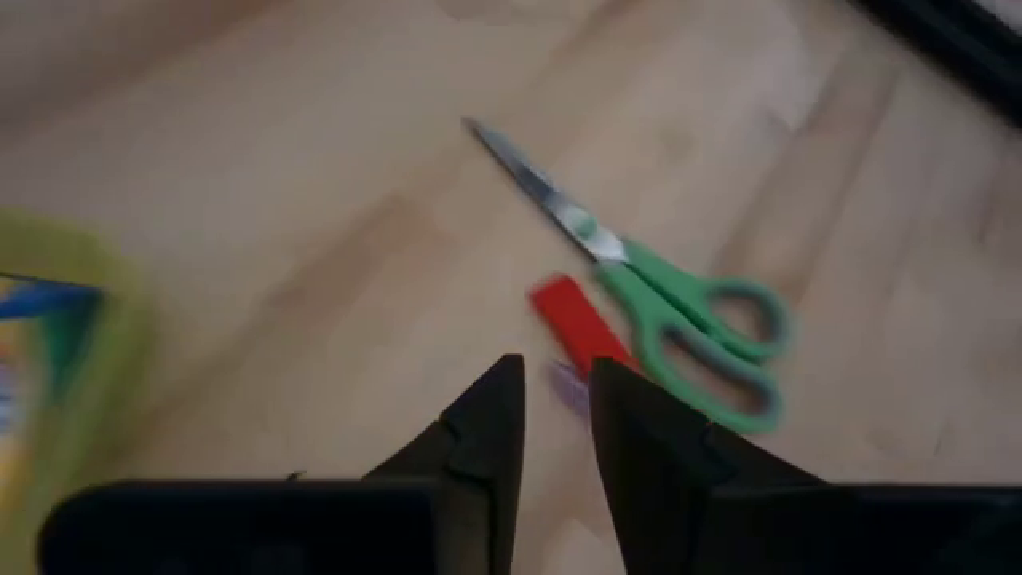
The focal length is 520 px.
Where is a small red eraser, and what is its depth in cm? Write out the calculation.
Position in the image: (586, 337)
Edges: (561, 344), (600, 316)
Apparent size = sqrt((600 - 561)**2 + (344 - 316)**2) = 48 px
True size ~ 2.2 cm
Distance from the camera = focal length * true size / apparent size = 520 * 2.2 / 48 = 23.8 cm
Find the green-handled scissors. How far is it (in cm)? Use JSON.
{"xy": [665, 296], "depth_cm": 24.0}
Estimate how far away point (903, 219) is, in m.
0.321
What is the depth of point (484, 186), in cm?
24.2
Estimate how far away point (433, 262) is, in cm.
22.0
